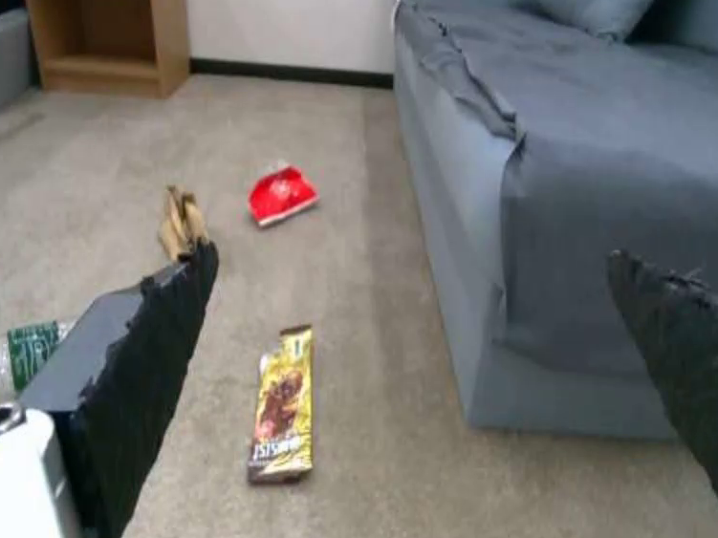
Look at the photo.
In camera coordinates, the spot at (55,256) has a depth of 0.868 meters.
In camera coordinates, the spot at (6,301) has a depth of 0.763 meters.
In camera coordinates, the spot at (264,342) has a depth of 0.732 meters.
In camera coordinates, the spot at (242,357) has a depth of 0.704 meters.
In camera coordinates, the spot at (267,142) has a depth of 1.369 meters.
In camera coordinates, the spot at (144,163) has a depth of 1.195 meters.
